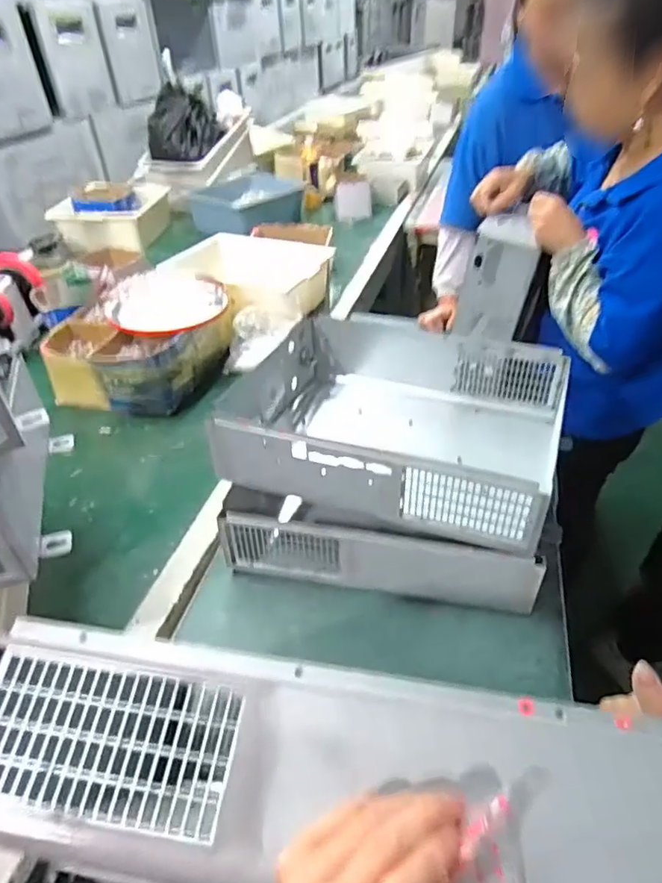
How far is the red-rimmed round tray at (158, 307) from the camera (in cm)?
114.8
